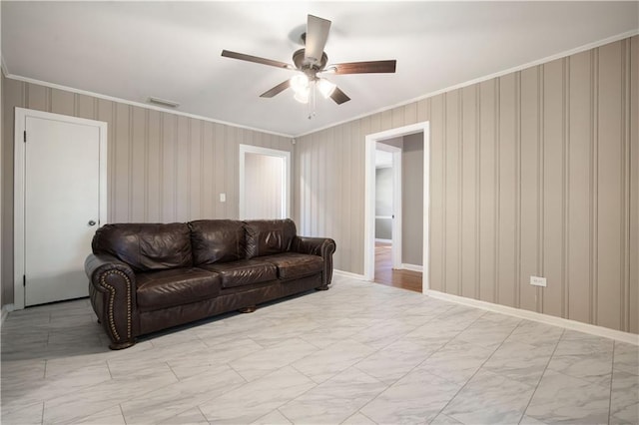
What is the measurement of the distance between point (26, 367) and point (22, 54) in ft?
8.97

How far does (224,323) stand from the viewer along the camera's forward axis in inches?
110

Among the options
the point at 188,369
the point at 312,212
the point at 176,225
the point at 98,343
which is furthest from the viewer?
the point at 312,212

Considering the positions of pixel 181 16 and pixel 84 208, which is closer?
pixel 181 16

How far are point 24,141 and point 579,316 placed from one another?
19.4 ft

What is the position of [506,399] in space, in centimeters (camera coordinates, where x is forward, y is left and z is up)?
(167, -108, -108)

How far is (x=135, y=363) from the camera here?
6.76 ft

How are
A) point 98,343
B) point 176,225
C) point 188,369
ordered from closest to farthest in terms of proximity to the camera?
1. point 188,369
2. point 98,343
3. point 176,225

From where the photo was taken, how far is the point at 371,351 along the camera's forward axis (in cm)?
224

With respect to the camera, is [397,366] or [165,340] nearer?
[397,366]

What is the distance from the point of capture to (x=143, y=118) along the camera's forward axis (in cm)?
400

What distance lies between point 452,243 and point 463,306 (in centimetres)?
71

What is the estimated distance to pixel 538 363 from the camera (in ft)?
6.77

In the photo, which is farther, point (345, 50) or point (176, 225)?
point (176, 225)

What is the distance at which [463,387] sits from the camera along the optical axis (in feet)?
5.85

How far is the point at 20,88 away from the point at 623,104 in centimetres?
588

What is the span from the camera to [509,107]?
3014 millimetres

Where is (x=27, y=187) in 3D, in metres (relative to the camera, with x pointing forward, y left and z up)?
(3.23, 3.25, 0.28)

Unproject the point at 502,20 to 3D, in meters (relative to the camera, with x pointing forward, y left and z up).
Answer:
(2.20, -1.39, 1.45)

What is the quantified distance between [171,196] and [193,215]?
17.2 inches

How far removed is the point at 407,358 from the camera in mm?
2131

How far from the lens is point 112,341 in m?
2.27

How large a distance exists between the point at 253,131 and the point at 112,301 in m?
3.63
